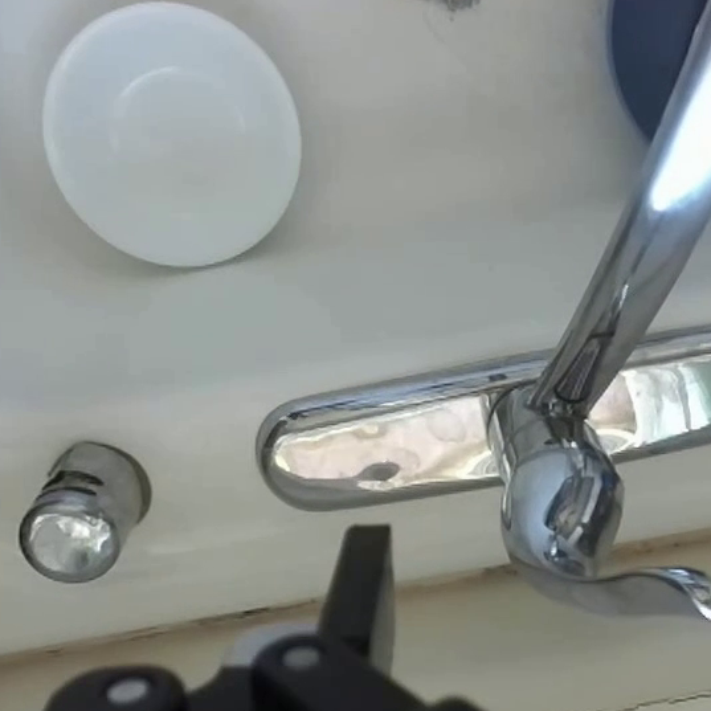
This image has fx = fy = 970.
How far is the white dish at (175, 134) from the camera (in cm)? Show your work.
Physical span ≈ 13.7 cm
Edges: (84, 223), (260, 47)
Span in pixels = √((260 − 84)² + (223 − 47)²) = 249 px
Distance = focal length × physical span / span in pixels = 970 × 13.7 / 249 = 53.4 cm
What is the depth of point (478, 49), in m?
0.566
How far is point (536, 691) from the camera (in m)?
0.431
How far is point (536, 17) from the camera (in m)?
0.563
